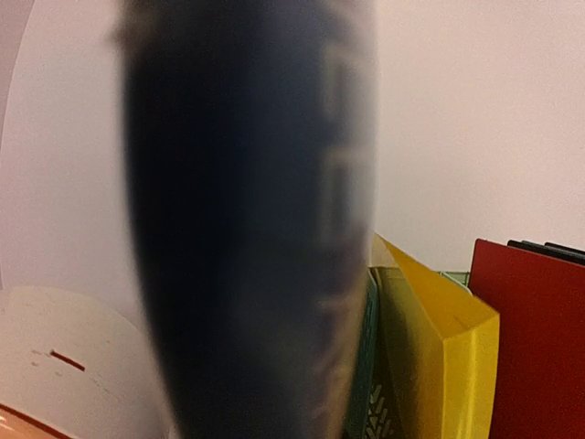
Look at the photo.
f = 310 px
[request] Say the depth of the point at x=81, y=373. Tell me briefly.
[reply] Its depth is about 138 mm.
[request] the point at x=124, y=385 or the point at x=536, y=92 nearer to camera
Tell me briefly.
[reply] Should be the point at x=124, y=385.
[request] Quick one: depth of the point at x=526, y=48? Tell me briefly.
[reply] About 345 mm.
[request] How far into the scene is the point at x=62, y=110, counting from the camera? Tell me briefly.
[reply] I'd estimate 398 mm.
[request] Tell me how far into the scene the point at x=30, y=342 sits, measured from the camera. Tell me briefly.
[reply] Roughly 133 mm.
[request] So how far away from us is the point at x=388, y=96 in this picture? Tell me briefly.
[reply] I'd estimate 368 mm.
